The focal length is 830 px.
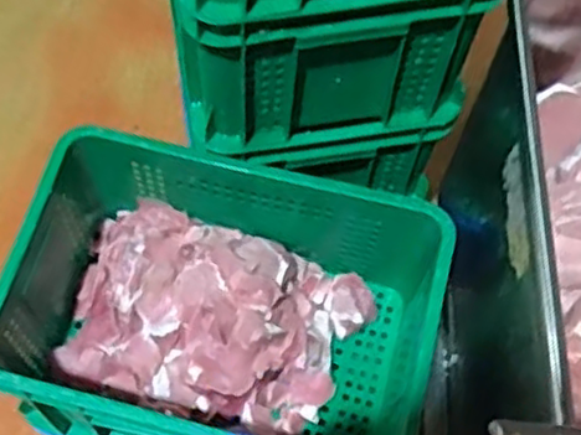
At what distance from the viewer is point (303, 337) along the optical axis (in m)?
1.174

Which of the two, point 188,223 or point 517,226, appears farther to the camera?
point 188,223

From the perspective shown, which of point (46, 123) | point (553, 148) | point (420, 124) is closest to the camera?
point (553, 148)

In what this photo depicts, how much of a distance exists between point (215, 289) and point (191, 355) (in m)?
0.100

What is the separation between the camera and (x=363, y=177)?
122.5 cm

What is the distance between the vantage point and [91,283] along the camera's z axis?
4.099 feet

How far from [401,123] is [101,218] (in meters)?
0.490

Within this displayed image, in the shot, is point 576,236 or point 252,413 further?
point 252,413

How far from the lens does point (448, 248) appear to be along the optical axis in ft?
3.394

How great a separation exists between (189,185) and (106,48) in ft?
2.588

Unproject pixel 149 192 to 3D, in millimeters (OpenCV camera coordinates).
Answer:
(-210, -37, 1216)

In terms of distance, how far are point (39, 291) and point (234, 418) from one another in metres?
0.331

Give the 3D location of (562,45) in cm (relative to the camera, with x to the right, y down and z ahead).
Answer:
(38.3, -24.3, 122.2)

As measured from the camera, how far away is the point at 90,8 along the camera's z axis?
190.5 centimetres

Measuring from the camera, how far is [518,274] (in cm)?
91.5

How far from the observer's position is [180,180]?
1.170 metres

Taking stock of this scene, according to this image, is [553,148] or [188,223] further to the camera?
[188,223]

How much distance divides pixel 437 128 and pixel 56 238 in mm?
561

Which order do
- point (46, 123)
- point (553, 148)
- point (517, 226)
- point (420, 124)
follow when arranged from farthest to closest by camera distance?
point (46, 123) → point (420, 124) → point (553, 148) → point (517, 226)

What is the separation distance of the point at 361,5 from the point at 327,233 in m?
0.406

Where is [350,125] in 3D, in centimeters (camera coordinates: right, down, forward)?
(8.0, -12.4, 114.4)

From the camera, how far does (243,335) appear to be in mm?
1118

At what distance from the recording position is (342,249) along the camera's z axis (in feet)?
4.086
